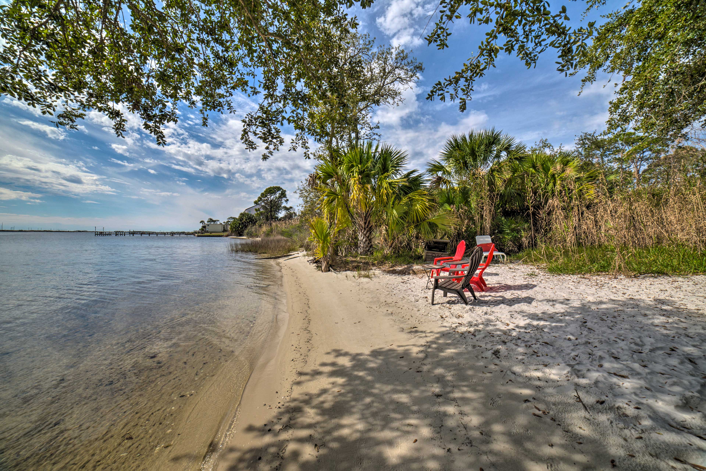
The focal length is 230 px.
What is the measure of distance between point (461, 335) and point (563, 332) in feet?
4.01

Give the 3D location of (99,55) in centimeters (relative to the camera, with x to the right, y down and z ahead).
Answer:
(-466, -329, 430)

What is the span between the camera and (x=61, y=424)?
7.89ft

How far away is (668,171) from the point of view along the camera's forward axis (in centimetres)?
583

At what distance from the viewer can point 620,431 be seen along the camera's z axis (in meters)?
1.63

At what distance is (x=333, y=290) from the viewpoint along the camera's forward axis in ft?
20.5

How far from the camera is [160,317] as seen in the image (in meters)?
5.26

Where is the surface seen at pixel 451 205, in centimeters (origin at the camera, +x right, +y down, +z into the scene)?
(412, -125, 978)

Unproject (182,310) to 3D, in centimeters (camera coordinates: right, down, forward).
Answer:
(-411, 181, 564)

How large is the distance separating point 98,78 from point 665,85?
14.2 meters

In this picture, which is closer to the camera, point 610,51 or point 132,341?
point 132,341

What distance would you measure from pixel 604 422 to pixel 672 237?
736 cm

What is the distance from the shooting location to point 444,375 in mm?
2463

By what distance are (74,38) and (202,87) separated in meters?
1.89

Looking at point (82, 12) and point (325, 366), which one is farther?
point (82, 12)

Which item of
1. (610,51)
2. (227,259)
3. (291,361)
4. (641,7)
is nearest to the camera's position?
(291,361)

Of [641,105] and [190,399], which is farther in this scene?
[641,105]

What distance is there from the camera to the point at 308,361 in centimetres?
310

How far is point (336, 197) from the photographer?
28.2ft

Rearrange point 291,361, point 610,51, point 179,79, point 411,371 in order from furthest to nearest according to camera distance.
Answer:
point 610,51
point 179,79
point 291,361
point 411,371

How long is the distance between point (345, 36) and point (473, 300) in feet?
19.0

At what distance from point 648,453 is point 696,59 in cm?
1074

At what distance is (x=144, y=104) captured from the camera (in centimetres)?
486
